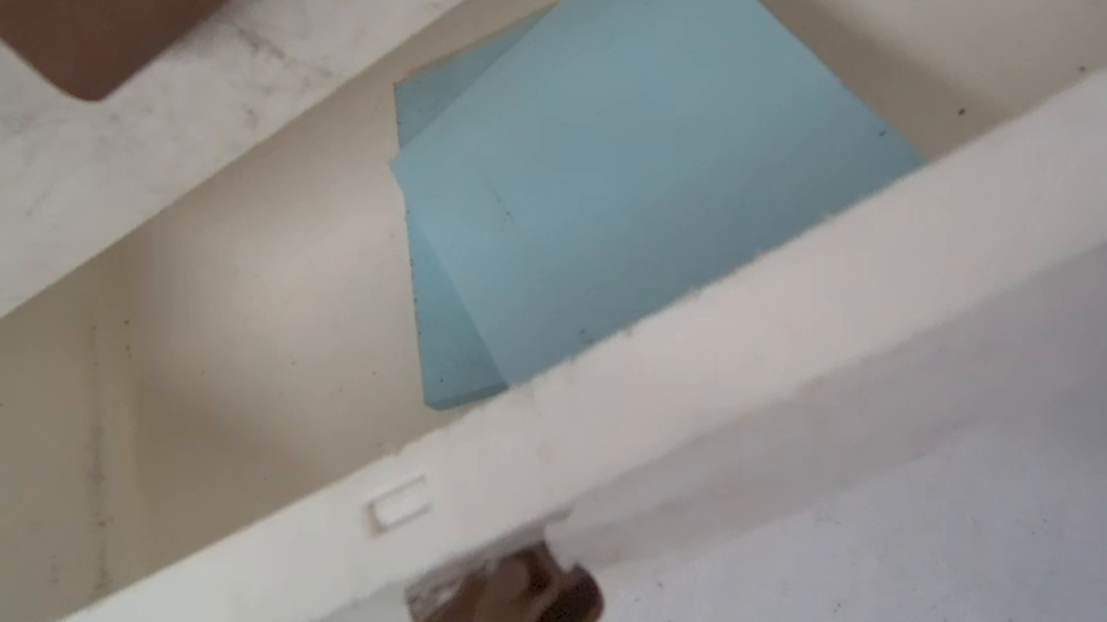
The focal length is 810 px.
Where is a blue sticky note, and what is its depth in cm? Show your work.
Location: (652, 143)
Opposite edges: (441, 269), (794, 37)
Apparent size = √((794 - 441)² + (269 - 37)²) = 422 px
Physical size ≈ 7.5 cm
Depth = focal length × physical size / apparent size = 810 × 7.5 / 422 = 14.4 cm
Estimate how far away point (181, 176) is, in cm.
12.6
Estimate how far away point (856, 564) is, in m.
0.206
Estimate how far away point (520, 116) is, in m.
0.160
